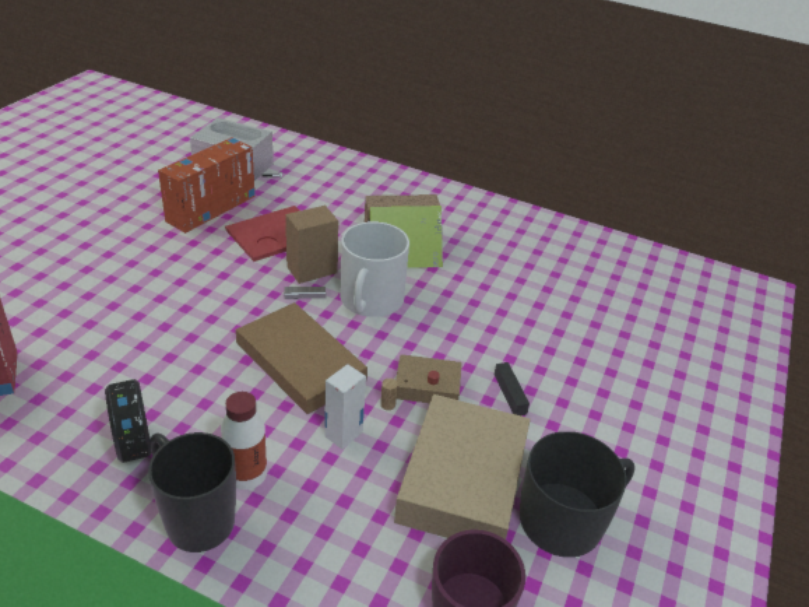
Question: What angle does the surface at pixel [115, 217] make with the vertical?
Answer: 90 degrees

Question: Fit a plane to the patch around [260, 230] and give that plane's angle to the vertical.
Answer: 89 degrees

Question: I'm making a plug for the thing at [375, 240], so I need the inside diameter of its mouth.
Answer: 0.086 m

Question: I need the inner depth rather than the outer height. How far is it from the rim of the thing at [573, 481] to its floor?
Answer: 0.081 m

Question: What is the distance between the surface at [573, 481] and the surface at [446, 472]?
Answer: 0.151 m

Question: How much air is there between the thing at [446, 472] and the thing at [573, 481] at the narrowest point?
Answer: 0.005 m

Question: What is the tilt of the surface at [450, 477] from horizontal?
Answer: 0 degrees

